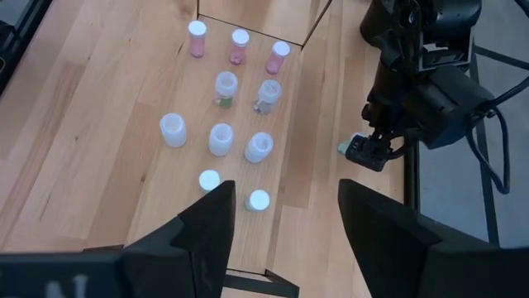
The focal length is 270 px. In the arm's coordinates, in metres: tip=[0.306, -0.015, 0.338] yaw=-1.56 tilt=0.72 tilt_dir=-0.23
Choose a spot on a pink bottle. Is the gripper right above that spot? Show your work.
Pink bottle: at (279, 49)
Spot straight below the gripper: (222, 232)
Error right in the picture ~ 0.066 m
Error up in the picture ~ 0.273 m
Picture right, in the arm's axes = (cos(yaw), sin(yaw)) = (cos(-1.56), sin(-1.56)) = (0.011, -1.000)
Picture up, in the arm's axes = (-sin(yaw), cos(yaw)) = (1.000, 0.011)
Move = error right * picture right + error up * picture up = 0.066 * (0.011, -1.000) + 0.273 * (1.000, 0.011) = (0.274, -0.063) m
Target = tip + move = (0.306, -0.015) + (0.274, -0.063) = (0.580, -0.078) m
Distance to move = sqrt(0.274**2 + (-0.063)**2) = 0.281 m
Lined up (within 0.02 m)? 0.281 >= 0.02, so no
